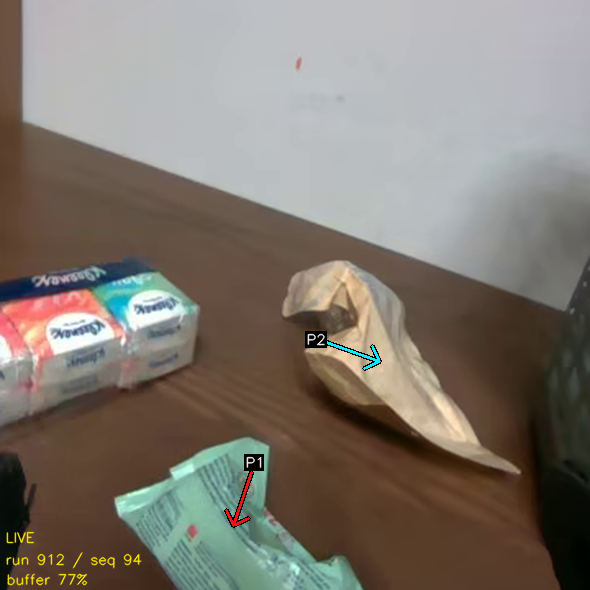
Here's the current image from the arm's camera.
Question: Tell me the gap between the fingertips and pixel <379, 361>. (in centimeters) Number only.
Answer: 26.7

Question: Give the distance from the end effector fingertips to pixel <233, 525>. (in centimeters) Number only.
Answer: 14.9

